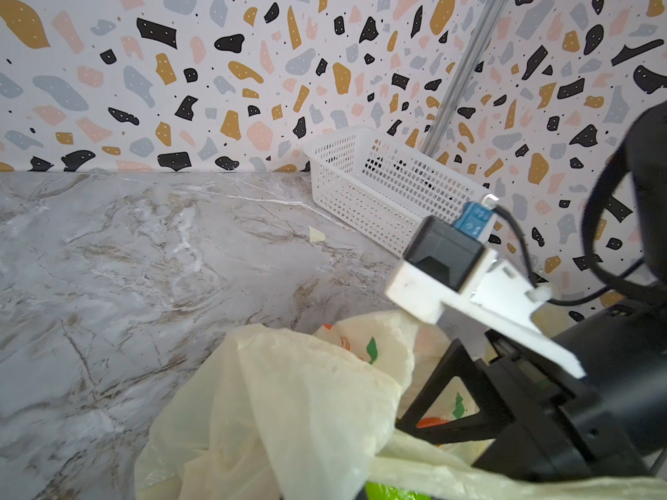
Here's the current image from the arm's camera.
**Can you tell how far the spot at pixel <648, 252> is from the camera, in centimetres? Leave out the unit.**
12.6

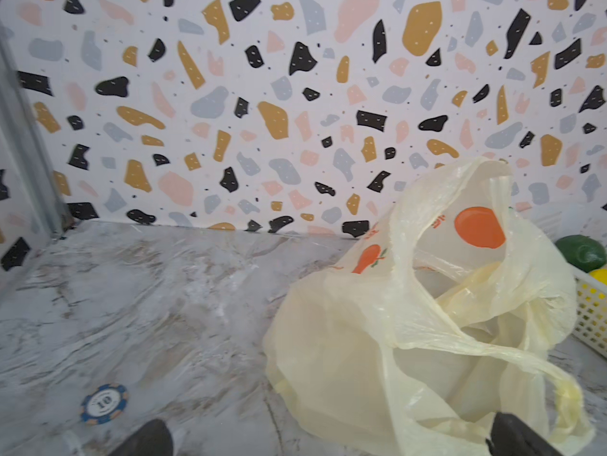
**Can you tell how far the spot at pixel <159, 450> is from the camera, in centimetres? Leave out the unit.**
8.4

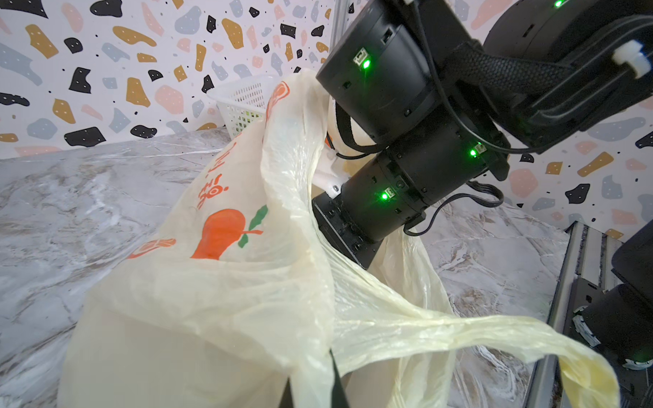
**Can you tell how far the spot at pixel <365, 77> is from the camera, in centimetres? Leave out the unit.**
13.2

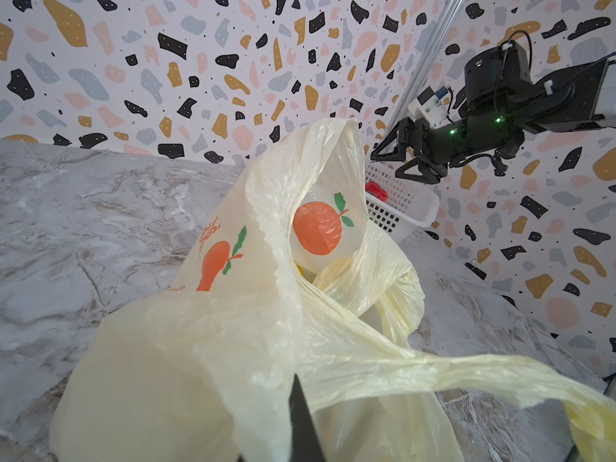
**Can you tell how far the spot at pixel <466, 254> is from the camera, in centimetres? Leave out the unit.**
76.2

